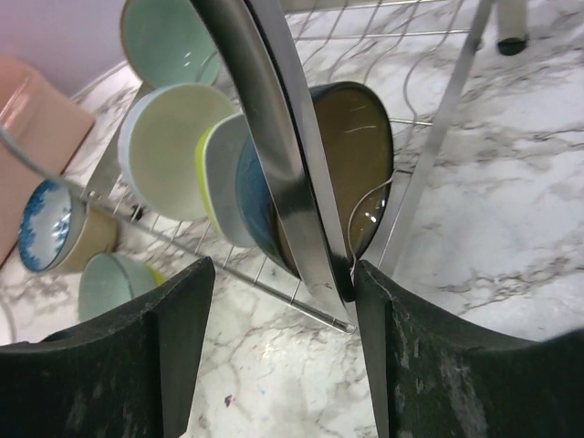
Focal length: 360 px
1. Based on this photo, what's the distance between the spot at pixel (299, 404) and the spot at pixel (552, 141)? Measure in centimetres. Digits only.
28.1
2. What depth would a depth sensor at the camera report for the spot at pixel (428, 304)? Measure in centimetres. Digits only.
9.6
3. What depth does the camera see the spot at pixel (299, 404) at? Measure in centimetres. Digits only.
28.8
